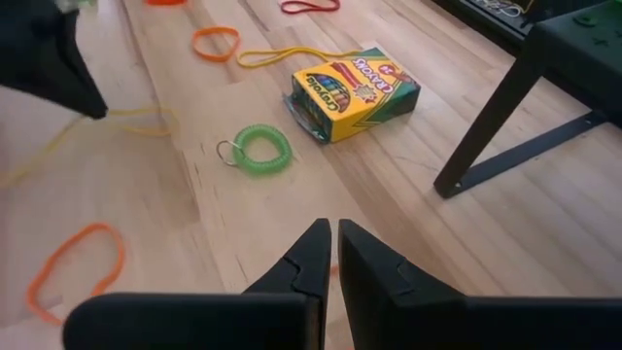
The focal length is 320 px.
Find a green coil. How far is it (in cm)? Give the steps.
Location: (256, 131)
Edges: (232, 149), (291, 149)
Apparent span = 291 − 232 = 59 px
Actual span ≈ 4.9 cm
Depth = focal length × actual span ÷ apparent span = 320 × 4.9 ÷ 59 = 26.6 cm
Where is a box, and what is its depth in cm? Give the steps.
Location: (355, 91)
Edges: (294, 115), (403, 72)
Apparent span = √((403 − 294)² + (115 − 72)²) = 117 px
Actual span ≈ 11.1 cm
Depth = focal length × actual span ÷ apparent span = 320 × 11.1 ÷ 117 = 30.4 cm
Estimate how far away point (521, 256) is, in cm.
22.1
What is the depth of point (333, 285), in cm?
20.5
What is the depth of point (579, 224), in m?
0.237
